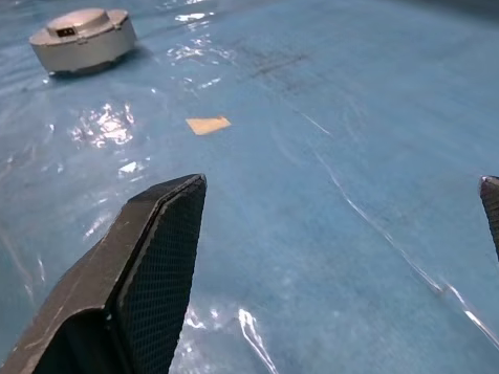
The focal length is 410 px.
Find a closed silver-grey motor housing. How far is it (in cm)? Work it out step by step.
Position in the image: (82, 40)
Endpoints: (36, 53), (131, 25)
Apparent span = √((131 − 36)² + (53 − 25)²) = 99 px
Physical span ≈ 9.0 cm
Depth = focal length × physical span ÷ apparent span = 410 × 9.0 ÷ 99 = 37.3 cm
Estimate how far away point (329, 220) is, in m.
0.20
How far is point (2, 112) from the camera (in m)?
0.35
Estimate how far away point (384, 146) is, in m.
0.24
